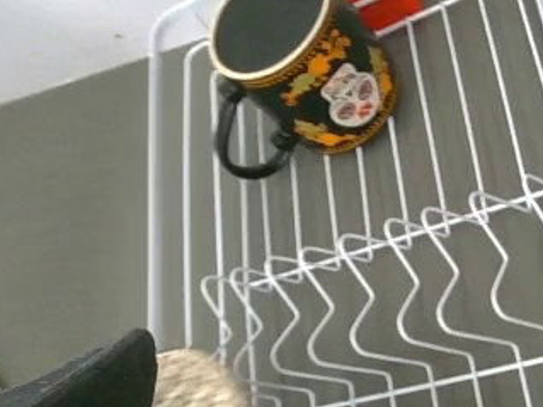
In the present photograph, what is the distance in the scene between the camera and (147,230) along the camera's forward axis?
654mm

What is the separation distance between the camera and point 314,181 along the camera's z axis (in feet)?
1.844

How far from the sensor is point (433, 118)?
1.711ft

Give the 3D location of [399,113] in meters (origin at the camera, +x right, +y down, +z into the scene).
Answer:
(0.104, -0.073, 0.539)

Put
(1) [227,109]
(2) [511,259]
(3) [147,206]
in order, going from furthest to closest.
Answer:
1. (3) [147,206]
2. (1) [227,109]
3. (2) [511,259]

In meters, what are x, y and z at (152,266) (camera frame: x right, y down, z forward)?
(-0.105, 0.057, 0.617)

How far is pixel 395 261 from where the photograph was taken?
49.4cm

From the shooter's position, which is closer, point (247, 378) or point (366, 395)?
point (366, 395)

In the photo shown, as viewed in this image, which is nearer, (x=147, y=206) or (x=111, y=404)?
(x=111, y=404)

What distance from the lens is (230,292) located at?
57.3 cm

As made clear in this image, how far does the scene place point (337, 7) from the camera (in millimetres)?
456

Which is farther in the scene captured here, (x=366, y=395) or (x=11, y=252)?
(x=11, y=252)

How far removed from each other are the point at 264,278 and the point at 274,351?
6.3cm

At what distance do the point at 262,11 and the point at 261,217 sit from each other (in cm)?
17.9

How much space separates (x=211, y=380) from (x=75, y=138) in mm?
473

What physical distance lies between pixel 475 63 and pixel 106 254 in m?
0.389

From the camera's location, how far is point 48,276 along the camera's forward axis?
707 millimetres

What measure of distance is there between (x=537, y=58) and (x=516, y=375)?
237 millimetres

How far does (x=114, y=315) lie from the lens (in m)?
0.636

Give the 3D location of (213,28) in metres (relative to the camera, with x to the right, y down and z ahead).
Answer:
(-0.040, -0.126, 0.502)

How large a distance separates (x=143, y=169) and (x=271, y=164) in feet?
0.609

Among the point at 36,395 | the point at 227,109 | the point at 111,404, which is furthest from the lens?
the point at 227,109

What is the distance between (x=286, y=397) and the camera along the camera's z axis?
0.503 m
